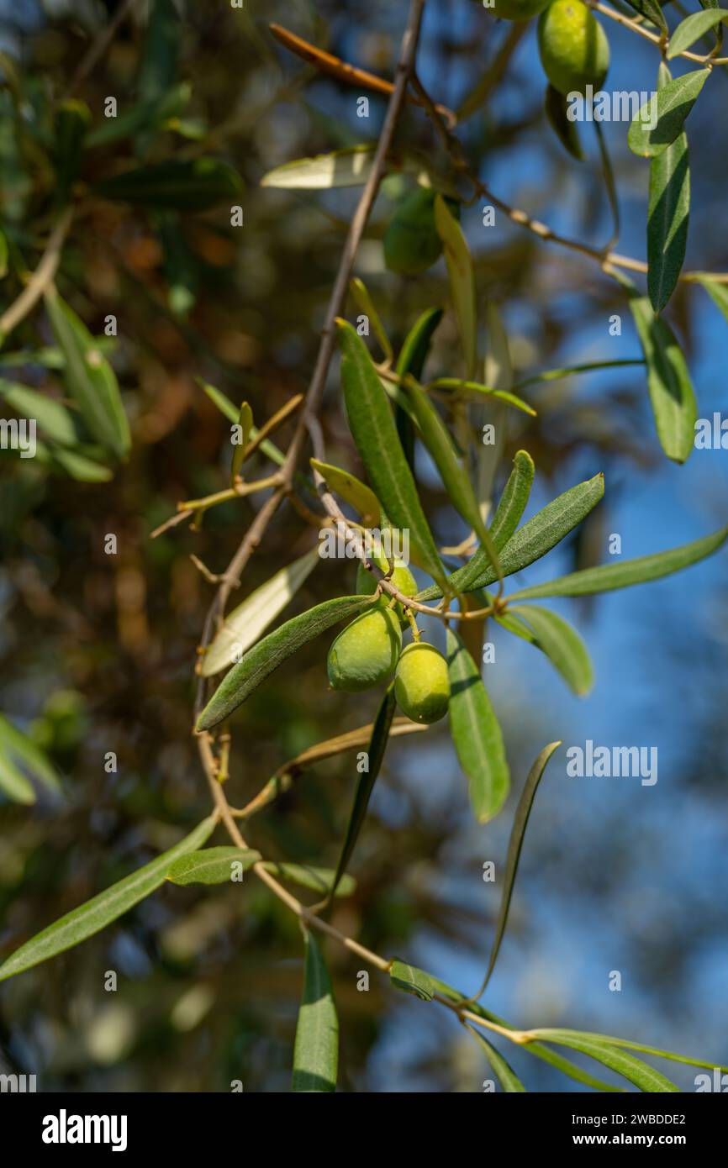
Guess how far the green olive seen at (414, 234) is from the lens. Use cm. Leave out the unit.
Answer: 38.7
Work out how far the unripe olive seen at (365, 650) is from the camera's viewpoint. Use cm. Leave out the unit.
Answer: 30.3
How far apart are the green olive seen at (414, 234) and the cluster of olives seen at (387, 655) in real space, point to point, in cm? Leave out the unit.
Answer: 12.8
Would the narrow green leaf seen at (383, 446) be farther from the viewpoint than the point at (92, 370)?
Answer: No.
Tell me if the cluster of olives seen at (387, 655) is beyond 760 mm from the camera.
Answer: No.
